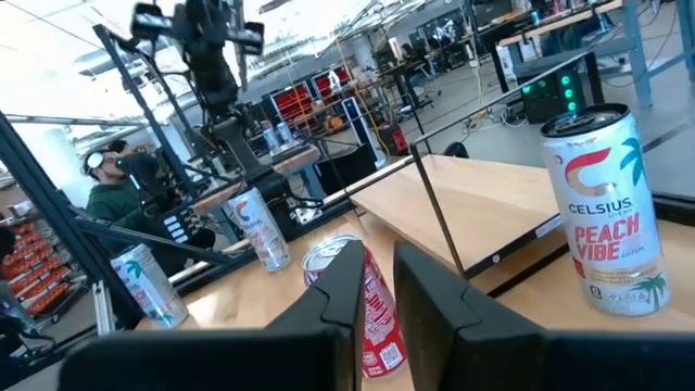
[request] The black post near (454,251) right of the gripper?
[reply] yes
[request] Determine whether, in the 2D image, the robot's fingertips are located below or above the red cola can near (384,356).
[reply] above
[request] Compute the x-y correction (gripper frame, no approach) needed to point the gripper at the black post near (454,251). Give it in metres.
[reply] right by 0.089 metres and down by 0.109 metres
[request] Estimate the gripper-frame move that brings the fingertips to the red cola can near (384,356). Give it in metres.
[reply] right by 0.022 metres, down by 0.185 metres and forward by 0.144 metres
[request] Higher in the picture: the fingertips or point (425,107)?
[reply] point (425,107)
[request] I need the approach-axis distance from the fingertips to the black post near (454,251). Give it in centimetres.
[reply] 19.5 centimetres
